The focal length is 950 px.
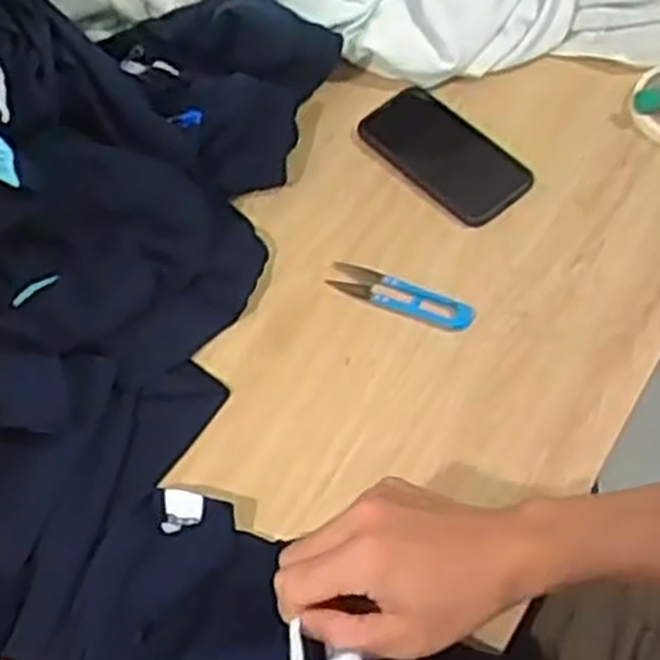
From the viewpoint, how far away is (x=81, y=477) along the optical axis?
2.197 ft

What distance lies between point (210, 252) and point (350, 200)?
14.3cm

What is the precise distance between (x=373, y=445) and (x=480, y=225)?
0.223 meters

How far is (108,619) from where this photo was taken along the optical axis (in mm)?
620

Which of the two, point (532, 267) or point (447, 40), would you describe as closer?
point (532, 267)

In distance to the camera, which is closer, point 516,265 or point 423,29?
point 516,265

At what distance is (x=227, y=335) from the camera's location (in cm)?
75.9

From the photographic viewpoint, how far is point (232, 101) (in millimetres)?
829

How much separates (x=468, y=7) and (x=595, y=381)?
369mm

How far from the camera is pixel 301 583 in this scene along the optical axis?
0.502 metres

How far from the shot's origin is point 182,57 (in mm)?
882

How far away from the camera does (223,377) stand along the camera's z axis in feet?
2.430

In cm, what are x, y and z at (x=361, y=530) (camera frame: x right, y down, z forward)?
(1.7, 10.8, 50.6)

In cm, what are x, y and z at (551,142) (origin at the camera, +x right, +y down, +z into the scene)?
(19.3, -16.2, 85.2)

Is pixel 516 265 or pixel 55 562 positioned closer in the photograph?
pixel 55 562

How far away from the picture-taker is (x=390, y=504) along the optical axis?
523 mm

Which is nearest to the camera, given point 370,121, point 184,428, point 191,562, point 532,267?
point 191,562

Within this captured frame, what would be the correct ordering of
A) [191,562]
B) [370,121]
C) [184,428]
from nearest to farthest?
1. [191,562]
2. [184,428]
3. [370,121]

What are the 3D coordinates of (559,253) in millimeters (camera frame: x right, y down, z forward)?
(187, -61, 789)

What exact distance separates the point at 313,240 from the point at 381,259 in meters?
0.061

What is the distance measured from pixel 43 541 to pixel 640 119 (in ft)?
1.978

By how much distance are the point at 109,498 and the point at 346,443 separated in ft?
0.579

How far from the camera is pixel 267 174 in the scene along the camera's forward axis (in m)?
0.846
